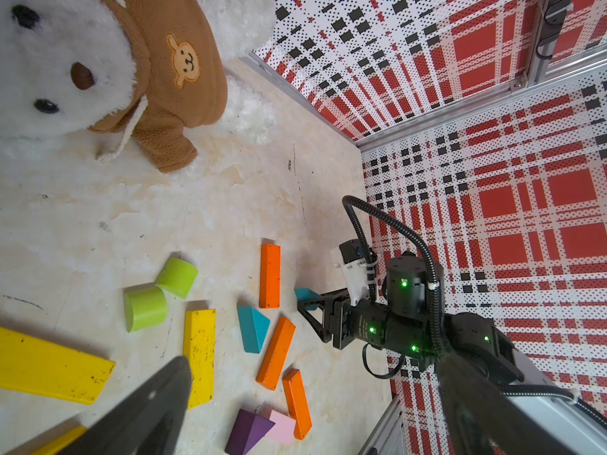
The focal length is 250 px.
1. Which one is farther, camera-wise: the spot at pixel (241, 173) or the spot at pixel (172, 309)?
the spot at pixel (241, 173)
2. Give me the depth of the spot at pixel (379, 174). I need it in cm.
approx. 81.6 centimetres
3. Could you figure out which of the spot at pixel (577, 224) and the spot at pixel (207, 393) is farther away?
the spot at pixel (577, 224)
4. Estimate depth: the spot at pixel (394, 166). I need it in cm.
approx. 78.9 centimetres
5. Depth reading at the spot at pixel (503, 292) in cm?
approx. 61.1 centimetres
